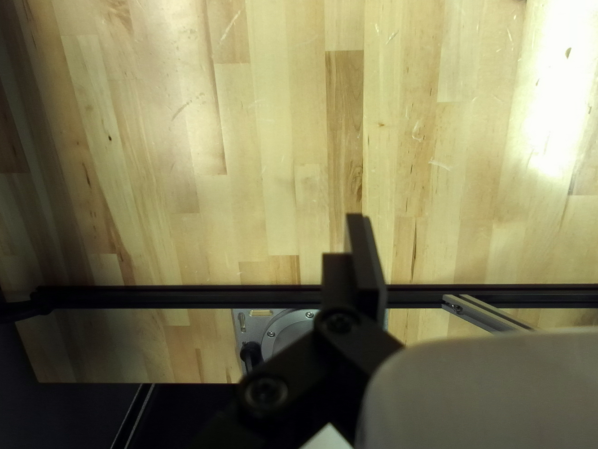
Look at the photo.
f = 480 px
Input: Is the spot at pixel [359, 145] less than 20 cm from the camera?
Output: no
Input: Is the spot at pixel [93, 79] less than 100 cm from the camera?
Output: yes
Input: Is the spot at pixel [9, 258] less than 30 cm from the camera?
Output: no
